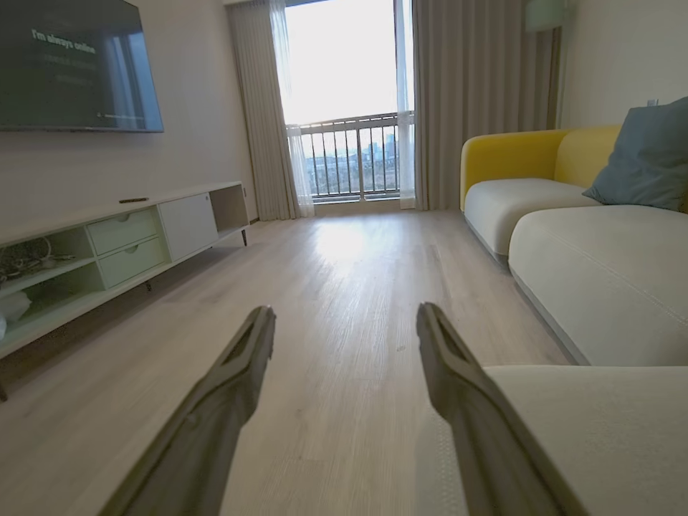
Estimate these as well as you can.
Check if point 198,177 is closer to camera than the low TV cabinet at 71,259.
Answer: no
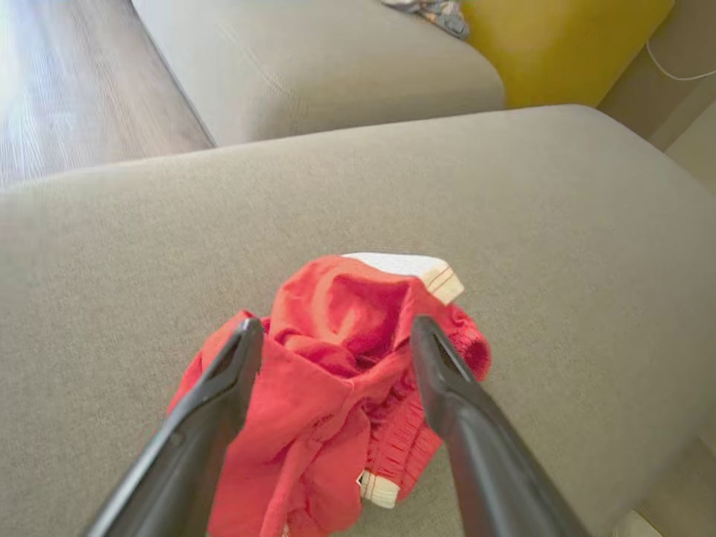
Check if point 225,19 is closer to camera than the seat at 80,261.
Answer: no
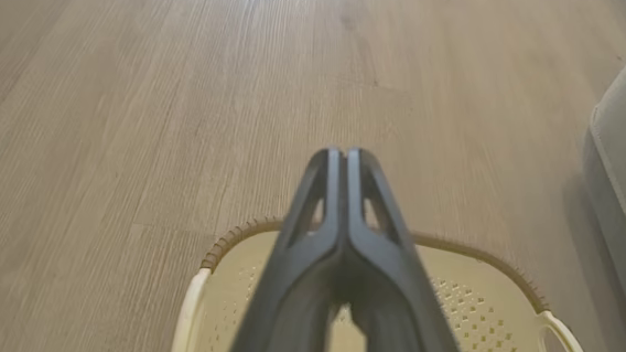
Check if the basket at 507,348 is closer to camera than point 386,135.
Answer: yes
